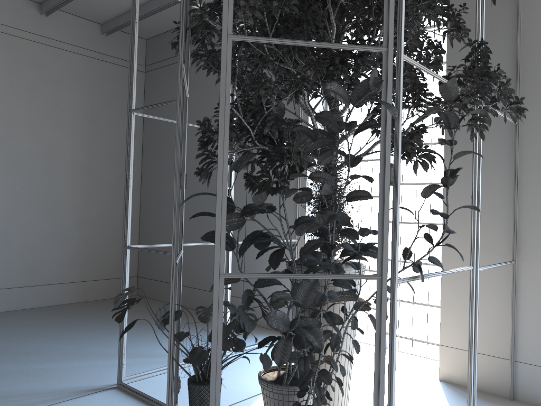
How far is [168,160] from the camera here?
742 centimetres

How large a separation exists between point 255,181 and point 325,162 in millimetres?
598

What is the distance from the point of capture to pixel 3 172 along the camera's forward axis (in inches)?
249

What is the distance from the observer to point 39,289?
22.0 feet

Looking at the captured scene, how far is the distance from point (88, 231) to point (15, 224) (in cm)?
106

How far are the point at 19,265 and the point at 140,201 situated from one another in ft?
6.90

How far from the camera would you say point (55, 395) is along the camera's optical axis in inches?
142

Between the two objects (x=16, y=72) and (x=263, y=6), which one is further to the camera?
(x=16, y=72)

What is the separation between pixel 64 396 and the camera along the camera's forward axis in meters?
3.58

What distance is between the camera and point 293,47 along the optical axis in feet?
9.23

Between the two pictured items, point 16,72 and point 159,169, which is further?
point 159,169

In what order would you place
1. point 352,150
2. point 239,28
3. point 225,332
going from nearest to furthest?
1. point 225,332
2. point 239,28
3. point 352,150

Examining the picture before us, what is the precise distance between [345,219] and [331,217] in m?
0.37

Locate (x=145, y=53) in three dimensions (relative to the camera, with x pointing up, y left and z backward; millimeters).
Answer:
(2533, 2120, -7950)

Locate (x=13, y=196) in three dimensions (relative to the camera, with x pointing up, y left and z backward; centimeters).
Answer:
(9, 353, -643)

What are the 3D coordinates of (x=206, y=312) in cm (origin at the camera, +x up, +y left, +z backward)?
(-81, 47, -346)

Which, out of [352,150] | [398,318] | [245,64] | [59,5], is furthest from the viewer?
[59,5]

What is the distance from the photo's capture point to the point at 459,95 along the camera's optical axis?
293 cm

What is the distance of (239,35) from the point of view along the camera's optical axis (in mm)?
2165

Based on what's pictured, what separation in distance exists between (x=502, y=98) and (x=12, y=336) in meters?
5.32

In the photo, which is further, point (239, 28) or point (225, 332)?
point (239, 28)

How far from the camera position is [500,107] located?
3952 mm

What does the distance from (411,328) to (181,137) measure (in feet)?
10.7
